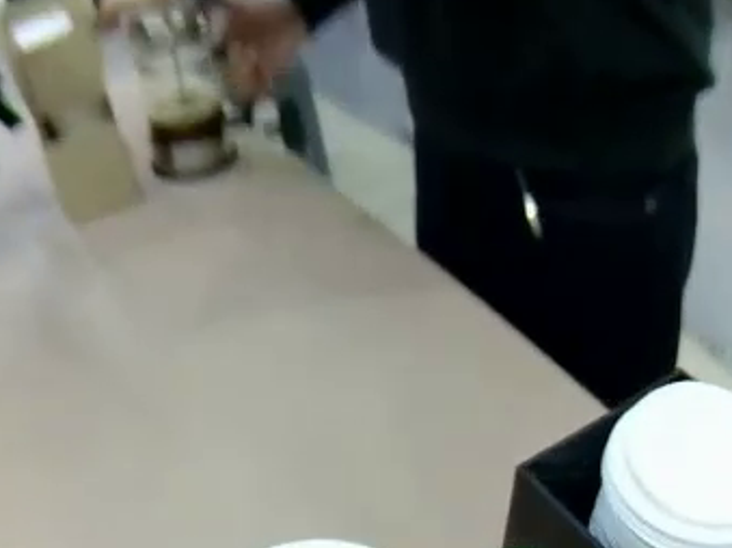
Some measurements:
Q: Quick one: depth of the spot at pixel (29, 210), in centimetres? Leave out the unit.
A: 82.8
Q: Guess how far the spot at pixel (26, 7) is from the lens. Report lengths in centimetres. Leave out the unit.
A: 74.8
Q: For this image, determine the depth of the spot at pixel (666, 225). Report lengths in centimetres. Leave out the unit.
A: 71.3
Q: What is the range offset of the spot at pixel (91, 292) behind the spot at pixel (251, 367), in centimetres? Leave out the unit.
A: 9.4
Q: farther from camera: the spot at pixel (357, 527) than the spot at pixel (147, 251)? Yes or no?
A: No
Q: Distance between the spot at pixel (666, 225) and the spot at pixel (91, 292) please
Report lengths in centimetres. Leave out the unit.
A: 53.8
